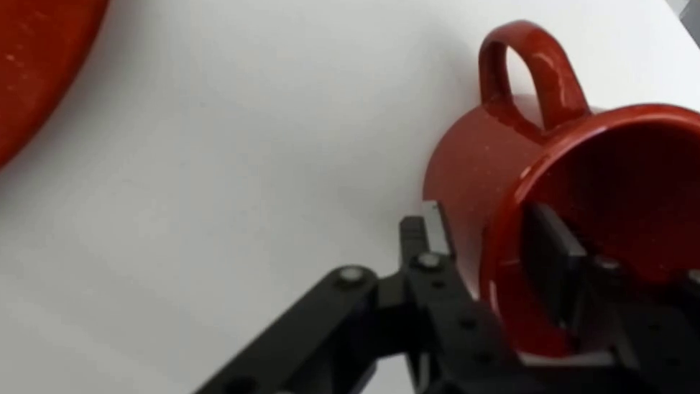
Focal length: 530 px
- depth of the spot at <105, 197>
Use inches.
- approximately 8.0 inches
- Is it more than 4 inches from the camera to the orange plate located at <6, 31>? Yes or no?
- yes
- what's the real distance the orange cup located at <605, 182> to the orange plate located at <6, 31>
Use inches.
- approximately 8.3 inches
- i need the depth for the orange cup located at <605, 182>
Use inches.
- approximately 7.8 inches
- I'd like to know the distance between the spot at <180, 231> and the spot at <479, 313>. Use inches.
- approximately 5.6 inches
